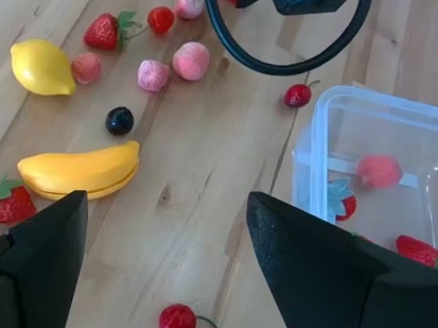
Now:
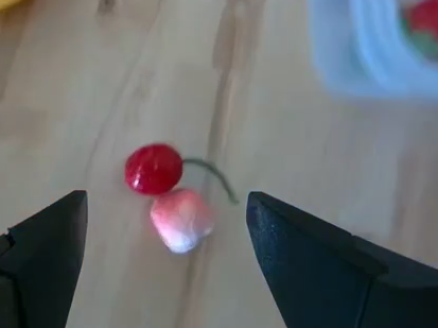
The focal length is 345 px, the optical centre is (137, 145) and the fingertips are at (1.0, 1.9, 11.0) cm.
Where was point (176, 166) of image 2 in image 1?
[192, 323]
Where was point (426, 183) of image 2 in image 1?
out of view
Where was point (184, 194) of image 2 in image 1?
out of view
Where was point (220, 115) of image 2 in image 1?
[224, 288]
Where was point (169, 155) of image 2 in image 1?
[189, 316]
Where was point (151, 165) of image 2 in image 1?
[177, 321]
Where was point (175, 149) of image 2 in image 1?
[193, 311]
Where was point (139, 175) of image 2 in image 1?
[168, 326]
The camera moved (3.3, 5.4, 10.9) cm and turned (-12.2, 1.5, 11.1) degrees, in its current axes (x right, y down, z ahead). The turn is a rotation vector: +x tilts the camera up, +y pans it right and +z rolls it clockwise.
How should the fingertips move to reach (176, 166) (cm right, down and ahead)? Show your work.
Same point in image 1: (192, 323)
Lens distortion: small
With the camera's turn undone = (192, 323) rotated by (12.2, -1.5, -11.1) degrees = (203, 226)
Disparity in y = 226 - 166 = 60 px
Pixels from centre = 226 - 145 = 81 px
Depth = (focal length · move down - pixels from centre · move ahead) / disparity = (345 · 5.4 - 81 · 10.9) / 60 = (1863 - 882.9) / 60 = 980.1 / 60 = 16.3 cm
Right of the camera = (x - centre x) · depth / focal length = (176 - 137) · 16.3 / 345 = 1.8 cm
Down from the camera = (y - centre y) · depth / focal length = (166 - 145) · 16.3 / 345 = 1.0 cm
From the fingertips = (right, down, depth) - fingertips = (1.8, 1.0, 16.3) - (1.0, 1.9, 11.0) = (0.8, -0.9, 5.3) cm
Between the fingers? no
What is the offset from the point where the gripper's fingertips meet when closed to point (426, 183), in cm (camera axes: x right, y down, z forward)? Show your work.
Same point in image 1: out of view, so can't triangulate
Estimated depth ≈ 18.2 cm
Right of the camera ≈ 15.5 cm
Down from the camera ≈ 2.0 cm
From the fingertips = (right, down, depth) - fingertips = (15.5, 2.0, 18.2) - (1.0, 1.9, 11.0) = (14.5, 0.1, 7.2) cm
Between the fingers? no
